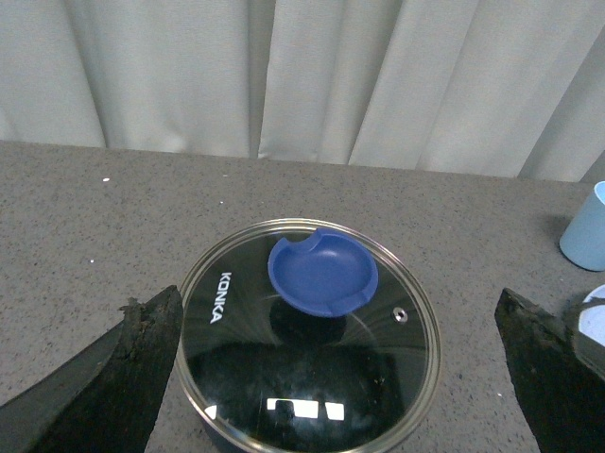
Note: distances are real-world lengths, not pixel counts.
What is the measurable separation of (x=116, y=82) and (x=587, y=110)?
2.002 feet

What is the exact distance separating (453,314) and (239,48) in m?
0.353

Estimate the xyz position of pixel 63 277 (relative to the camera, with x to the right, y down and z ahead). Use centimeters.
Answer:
(-21.6, 4.1, 33.8)

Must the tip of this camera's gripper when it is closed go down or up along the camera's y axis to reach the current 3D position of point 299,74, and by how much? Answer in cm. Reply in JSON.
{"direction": "up", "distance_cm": 19.4}

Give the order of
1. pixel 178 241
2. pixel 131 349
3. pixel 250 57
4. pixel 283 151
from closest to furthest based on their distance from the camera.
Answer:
pixel 131 349
pixel 178 241
pixel 250 57
pixel 283 151

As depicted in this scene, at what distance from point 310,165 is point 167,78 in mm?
205

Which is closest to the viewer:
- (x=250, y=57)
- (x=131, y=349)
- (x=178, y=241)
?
(x=131, y=349)

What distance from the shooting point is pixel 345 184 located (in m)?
0.496

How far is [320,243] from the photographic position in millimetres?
222

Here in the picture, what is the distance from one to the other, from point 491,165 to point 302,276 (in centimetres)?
45.8

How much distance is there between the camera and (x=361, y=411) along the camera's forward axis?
0.200 meters

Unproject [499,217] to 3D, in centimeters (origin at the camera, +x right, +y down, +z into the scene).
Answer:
(25.8, -1.9, 49.0)

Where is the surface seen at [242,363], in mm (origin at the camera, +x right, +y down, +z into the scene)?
(-33, 72, 207)

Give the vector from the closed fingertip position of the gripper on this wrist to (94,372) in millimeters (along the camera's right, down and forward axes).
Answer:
(-48, 7, -34)

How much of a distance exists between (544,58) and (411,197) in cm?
21.7

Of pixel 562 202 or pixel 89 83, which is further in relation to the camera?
pixel 562 202

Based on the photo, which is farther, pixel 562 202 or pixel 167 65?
pixel 562 202

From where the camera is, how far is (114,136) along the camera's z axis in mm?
492

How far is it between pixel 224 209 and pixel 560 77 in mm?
435

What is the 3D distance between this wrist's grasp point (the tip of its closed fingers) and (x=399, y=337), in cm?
15.1

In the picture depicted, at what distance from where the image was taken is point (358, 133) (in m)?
0.501

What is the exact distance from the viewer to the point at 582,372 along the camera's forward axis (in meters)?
0.071

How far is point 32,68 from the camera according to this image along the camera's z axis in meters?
0.408

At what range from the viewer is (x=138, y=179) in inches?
17.66

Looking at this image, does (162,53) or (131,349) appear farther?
(162,53)

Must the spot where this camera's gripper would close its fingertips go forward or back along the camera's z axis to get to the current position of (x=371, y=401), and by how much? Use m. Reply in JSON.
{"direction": "forward", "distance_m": 0.104}

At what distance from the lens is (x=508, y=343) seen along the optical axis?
0.094m
